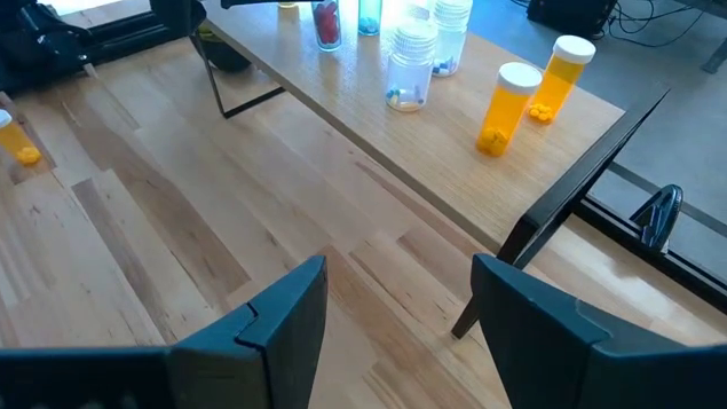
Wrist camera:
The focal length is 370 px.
The real-world distance between the surface at (539,16) and the surface at (267,206) is approximately 107.4 inches.
The depth at the surface at (229,83) is 21.5 inches.
The camera is separated from the surface at (267,206) by 16.3 inches.
The distance between the camera and the surface at (150,283) comes out to 13.8 inches.
Going straight from the surface at (229,83) to the surface at (595,264) covers 20.9 inches.
The depth of the surface at (595,264) is 15.3 inches.
Of the pair the surface at (643,217) and the surface at (650,48), the one farther out is the surface at (650,48).
The surface at (539,16) has a depth from the camera of 96.7 inches.
